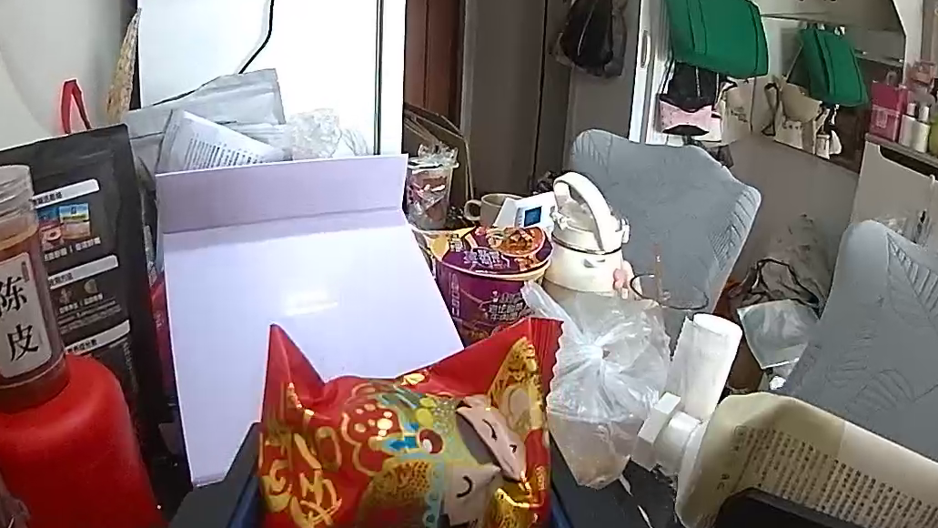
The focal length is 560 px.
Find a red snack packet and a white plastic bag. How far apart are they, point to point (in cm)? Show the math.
Red snack packet: at (378, 474), depth ≈ 8.4 cm
White plastic bag: at (611, 368), depth ≈ 40.3 cm
Difference in the image plane ≈ 17.2 cm
Depth difference = 40.3 - 8.4 = 31.9 cm
Straight-line distance = √(difference in the image plane² + depth difference²) = √(17.2² + 31.9²) = 36.2 cm
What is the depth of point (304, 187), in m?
0.475
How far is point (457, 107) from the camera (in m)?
3.898
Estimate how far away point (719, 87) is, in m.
1.705
